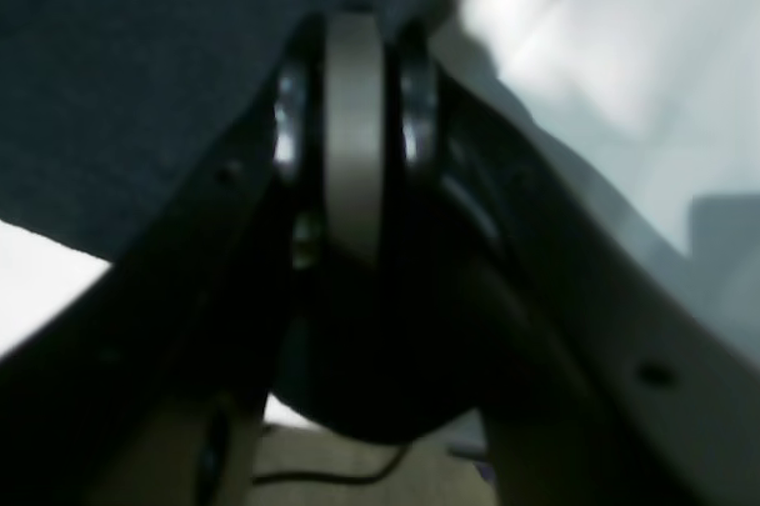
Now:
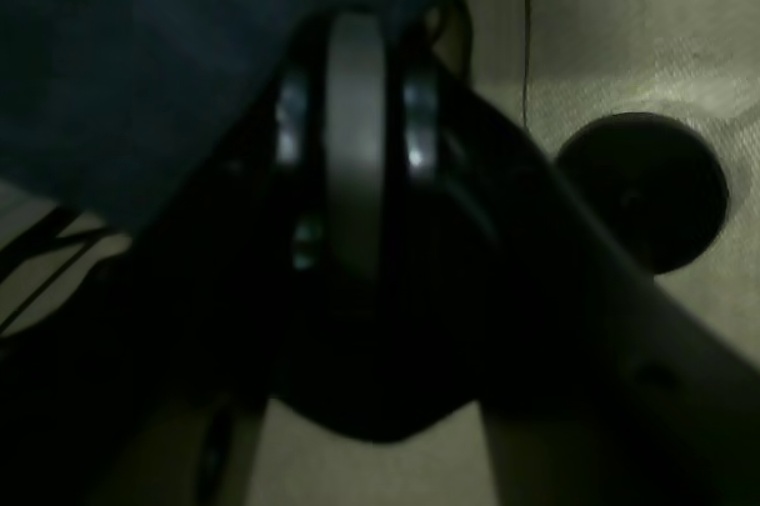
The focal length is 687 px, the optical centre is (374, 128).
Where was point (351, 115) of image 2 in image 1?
moved
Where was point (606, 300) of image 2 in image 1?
on the gripper
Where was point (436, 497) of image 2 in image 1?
out of view
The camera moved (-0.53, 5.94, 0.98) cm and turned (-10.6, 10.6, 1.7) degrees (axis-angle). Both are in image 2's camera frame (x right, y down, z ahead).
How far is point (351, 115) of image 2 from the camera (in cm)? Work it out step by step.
In image 1: it moved, so can't triangulate
Depth by eye: about 9.2 cm
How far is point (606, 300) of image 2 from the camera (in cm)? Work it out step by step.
In image 1: it moves with the camera, so can't triangulate
Depth by eye: about 6.4 cm
